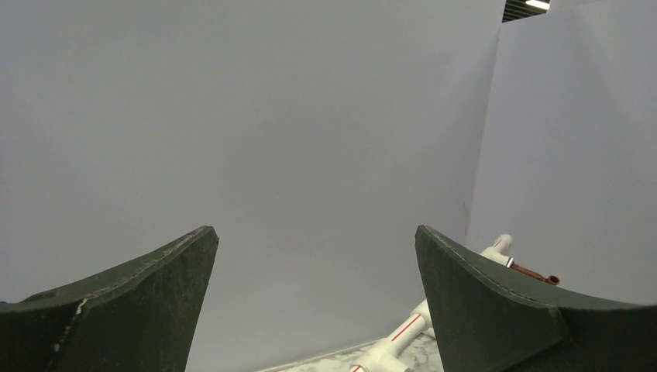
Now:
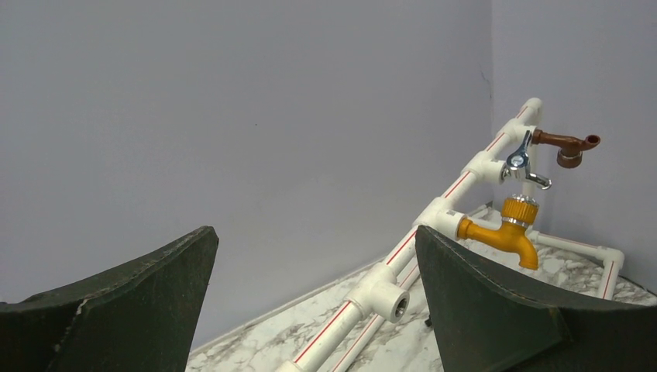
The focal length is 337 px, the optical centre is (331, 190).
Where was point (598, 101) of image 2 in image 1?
[554, 251]
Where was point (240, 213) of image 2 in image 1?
[233, 267]
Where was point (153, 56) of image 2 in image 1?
[218, 111]
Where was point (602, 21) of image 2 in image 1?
[562, 191]
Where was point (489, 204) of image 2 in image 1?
hidden
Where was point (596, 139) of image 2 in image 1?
[557, 280]
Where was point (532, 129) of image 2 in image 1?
[509, 258]
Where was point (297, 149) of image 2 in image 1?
[303, 222]
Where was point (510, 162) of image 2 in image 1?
hidden
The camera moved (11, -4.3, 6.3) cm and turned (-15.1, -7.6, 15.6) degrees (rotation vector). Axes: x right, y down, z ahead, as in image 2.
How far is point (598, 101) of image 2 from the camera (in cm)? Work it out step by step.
Match in image 1: (554, 251)
Lens distortion: small
Without the rotation = (554, 251) rotated by (15.1, 7.6, -15.6) degrees = (625, 88)
Disparity in x = 625 − 598 = 27 px
Pixels from centre = 625 − 331 = 294 px
Depth = (focal length × move right − pixels from centre × move ahead) / disparity = (337 × 11 − 294 × 6.3) / 27 = (3707 − 1852.2) / 27 = 1854.8 / 27 = 68.7 cm
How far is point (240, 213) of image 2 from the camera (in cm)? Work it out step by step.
Match in image 1: (233, 267)
Lens distortion: small
Without the rotation = (233, 267) rotated by (15.1, 7.6, -15.6) degrees = (293, 193)
Disparity in x = 293 − 240 = 53 px
Pixels from centre = 293 − 331 = -38 px
Depth = (focal length × move right − pixels from centre × move ahead) / disparity = (337 × 11 − (-38) × 6.3) / 53 = (3707 − (-239.4)) / 53 = 3946.4 / 53 = 74.5 cm
